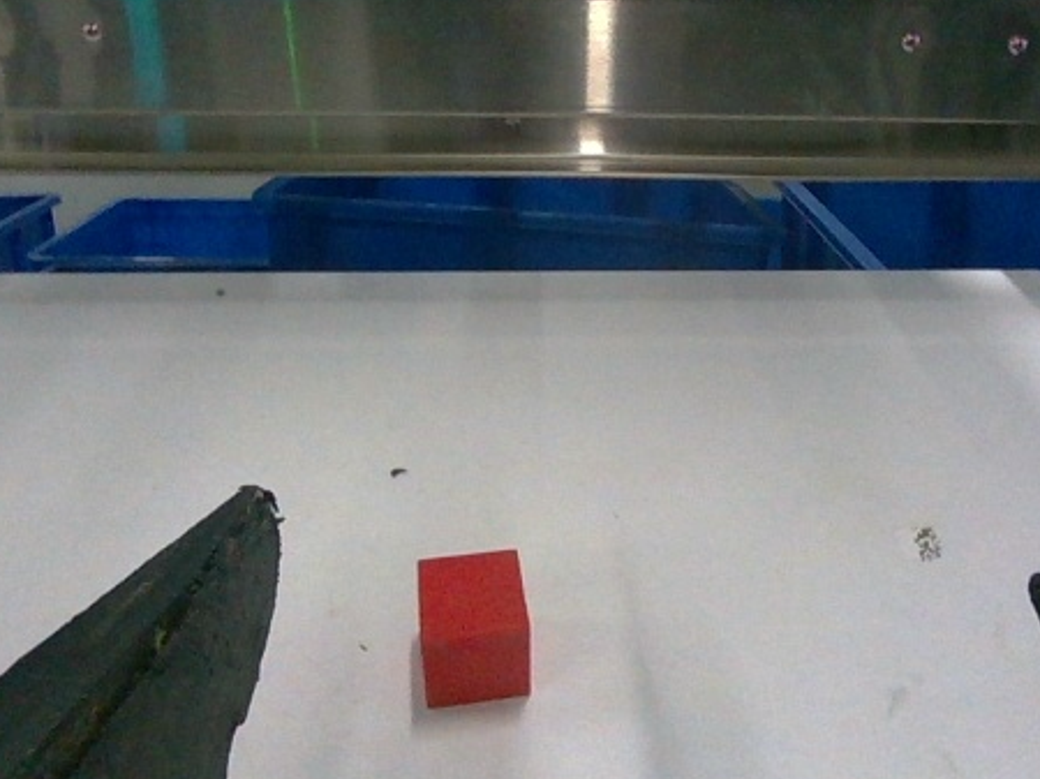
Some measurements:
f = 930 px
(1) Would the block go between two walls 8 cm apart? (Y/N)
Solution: Y
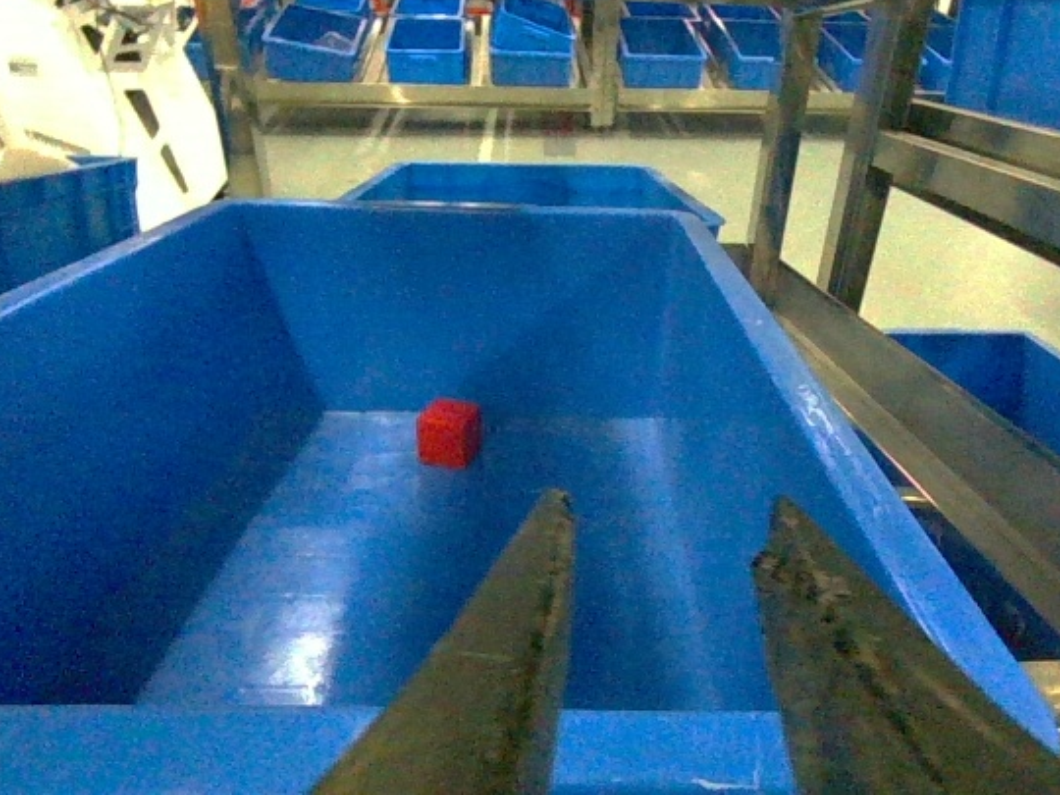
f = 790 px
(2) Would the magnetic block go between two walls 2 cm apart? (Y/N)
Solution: N
